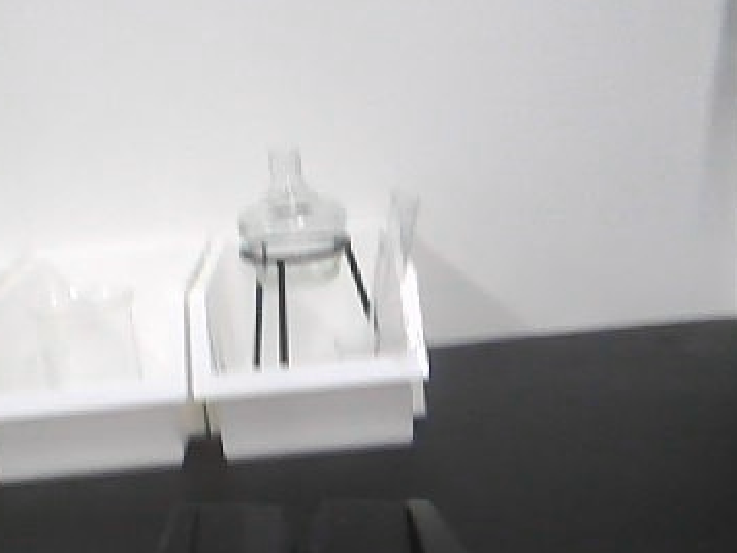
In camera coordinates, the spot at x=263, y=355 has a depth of 79 cm.
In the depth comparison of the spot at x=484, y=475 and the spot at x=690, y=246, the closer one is the spot at x=484, y=475.
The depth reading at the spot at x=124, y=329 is 73 cm.
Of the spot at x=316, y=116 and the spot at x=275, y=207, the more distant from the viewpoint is the spot at x=316, y=116.
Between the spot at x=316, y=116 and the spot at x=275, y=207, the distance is 16 cm.
